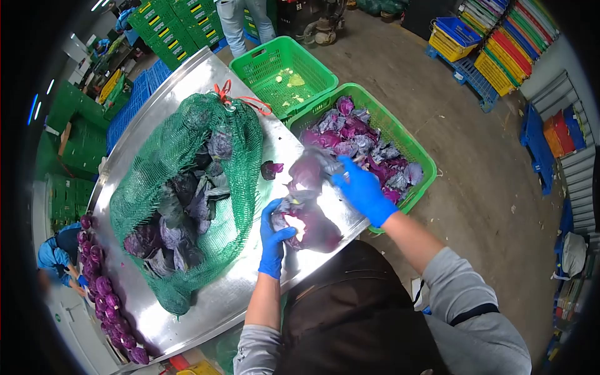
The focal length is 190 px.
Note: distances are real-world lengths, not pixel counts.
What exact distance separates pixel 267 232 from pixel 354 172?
0.768 feet

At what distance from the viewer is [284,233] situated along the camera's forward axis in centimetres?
39.3

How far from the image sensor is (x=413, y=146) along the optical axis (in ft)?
2.652

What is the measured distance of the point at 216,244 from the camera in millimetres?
500

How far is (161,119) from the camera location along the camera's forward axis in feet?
2.080

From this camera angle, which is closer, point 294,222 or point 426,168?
point 294,222

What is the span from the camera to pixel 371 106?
874mm

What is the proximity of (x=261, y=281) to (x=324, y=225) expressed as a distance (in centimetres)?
19.4

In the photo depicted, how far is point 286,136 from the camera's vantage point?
0.582m

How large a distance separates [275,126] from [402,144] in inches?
24.94

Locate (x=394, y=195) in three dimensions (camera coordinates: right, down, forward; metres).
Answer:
(0.358, 0.027, 0.837)

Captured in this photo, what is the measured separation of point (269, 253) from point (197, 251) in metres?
0.251

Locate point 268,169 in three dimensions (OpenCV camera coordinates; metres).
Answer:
(-0.142, -0.060, 0.559)

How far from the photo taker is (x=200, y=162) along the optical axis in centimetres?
53.6

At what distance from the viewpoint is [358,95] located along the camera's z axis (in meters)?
0.887

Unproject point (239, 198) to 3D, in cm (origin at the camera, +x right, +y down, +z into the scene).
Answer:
(-18.9, 2.3, 45.1)

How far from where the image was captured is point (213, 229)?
1.742ft

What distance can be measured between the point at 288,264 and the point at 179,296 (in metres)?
0.385

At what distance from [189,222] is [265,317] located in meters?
0.372
